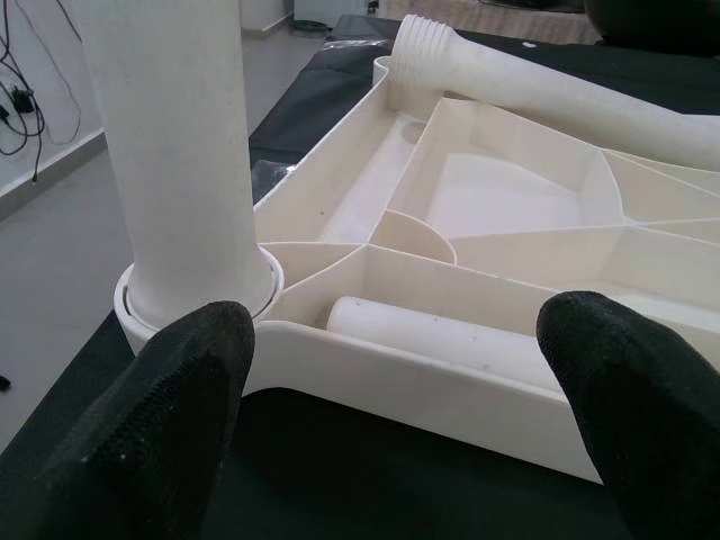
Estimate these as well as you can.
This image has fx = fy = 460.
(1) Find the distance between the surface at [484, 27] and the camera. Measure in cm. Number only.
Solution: 111.3
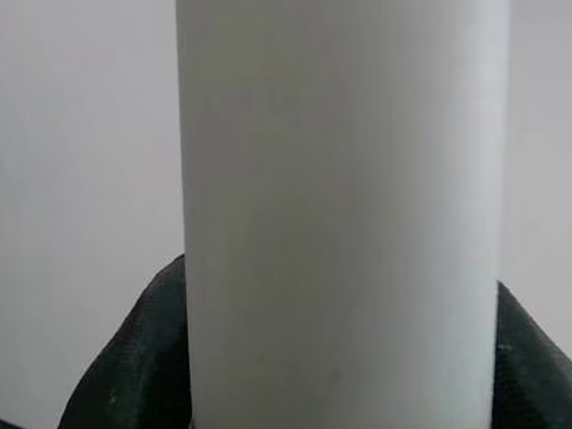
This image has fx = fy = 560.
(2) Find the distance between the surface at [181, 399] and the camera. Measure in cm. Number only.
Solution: 6.4
